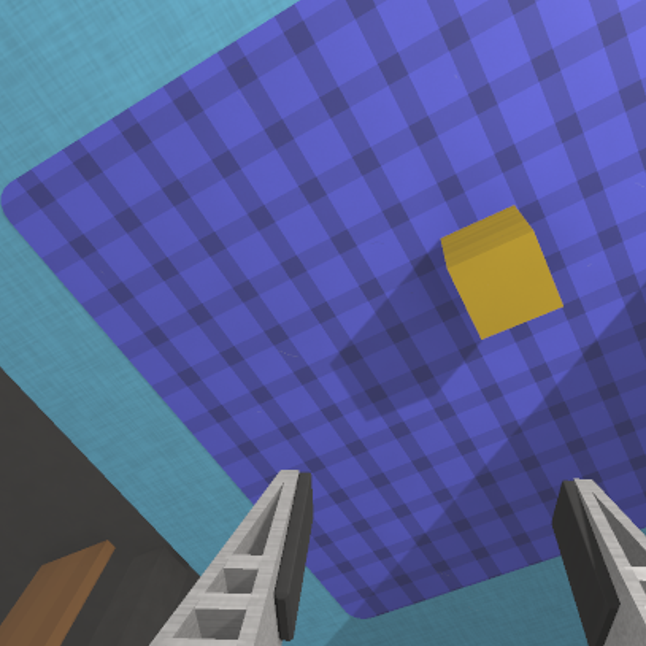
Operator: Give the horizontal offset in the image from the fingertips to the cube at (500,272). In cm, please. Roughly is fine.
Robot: Right 3 cm.
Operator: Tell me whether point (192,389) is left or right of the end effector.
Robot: Left.
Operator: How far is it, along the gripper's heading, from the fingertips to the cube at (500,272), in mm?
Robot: About 107 mm.
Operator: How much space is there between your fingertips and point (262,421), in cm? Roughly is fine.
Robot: About 19 cm.
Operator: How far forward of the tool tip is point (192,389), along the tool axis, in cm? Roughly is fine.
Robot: About 14 cm.
